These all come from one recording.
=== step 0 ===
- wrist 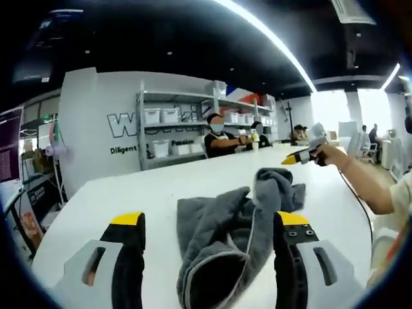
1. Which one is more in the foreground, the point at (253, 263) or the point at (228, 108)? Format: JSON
{"value": "point at (253, 263)"}
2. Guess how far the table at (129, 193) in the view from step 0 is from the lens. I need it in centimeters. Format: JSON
{"value_cm": 49.0}
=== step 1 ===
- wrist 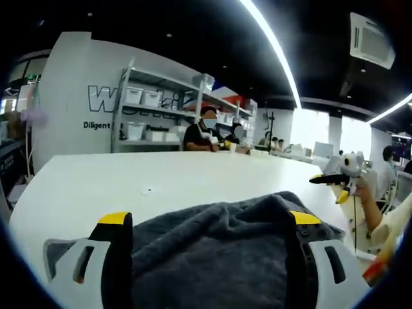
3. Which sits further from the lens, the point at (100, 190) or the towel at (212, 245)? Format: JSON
{"value": "point at (100, 190)"}
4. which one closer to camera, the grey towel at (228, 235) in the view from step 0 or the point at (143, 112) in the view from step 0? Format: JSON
{"value": "grey towel at (228, 235) in the view from step 0"}
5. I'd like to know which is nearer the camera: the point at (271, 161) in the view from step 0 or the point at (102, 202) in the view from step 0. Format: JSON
{"value": "point at (102, 202) in the view from step 0"}
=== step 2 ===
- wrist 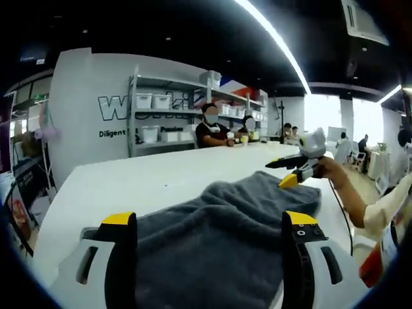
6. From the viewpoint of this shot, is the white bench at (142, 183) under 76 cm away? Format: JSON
{"value": true}
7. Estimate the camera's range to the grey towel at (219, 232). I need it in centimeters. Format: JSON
{"value_cm": 24.5}
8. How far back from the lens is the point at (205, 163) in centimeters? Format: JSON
{"value_cm": 80.5}
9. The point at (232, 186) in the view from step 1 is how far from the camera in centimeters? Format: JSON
{"value_cm": 51.6}
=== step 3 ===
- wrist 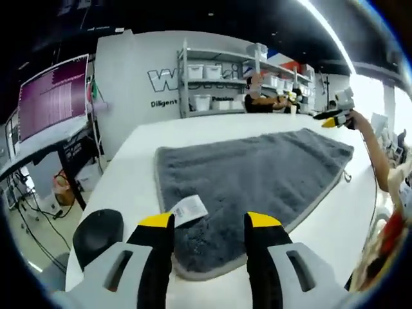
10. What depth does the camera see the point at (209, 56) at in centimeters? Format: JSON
{"value_cm": 224.8}
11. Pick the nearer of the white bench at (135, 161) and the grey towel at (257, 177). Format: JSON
{"value": "grey towel"}
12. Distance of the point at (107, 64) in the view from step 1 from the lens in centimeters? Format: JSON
{"value_cm": 153.8}
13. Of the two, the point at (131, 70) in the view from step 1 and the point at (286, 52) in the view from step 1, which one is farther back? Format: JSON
{"value": "point at (286, 52) in the view from step 1"}
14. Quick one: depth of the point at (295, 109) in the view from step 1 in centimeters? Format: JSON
{"value_cm": 529.3}
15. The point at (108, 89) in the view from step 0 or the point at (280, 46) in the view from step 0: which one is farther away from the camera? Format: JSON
{"value": "point at (108, 89) in the view from step 0"}
